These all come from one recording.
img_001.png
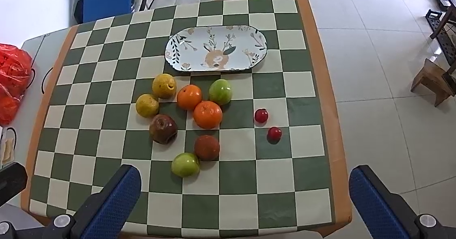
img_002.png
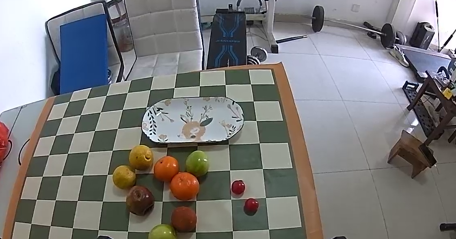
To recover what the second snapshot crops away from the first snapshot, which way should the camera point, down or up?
down
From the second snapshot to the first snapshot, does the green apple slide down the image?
no
